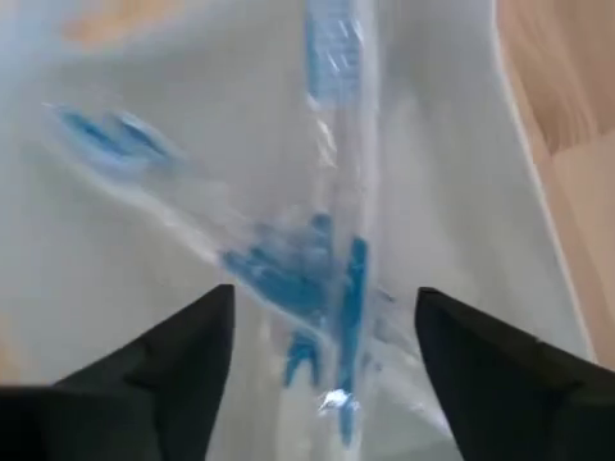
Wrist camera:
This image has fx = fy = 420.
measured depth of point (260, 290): 167 mm
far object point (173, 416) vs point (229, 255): point (229, 255)
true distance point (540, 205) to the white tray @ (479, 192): 22 mm
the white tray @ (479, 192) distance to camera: 157 mm
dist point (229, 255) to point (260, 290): 19 mm
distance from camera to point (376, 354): 167 mm
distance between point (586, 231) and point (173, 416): 157 mm
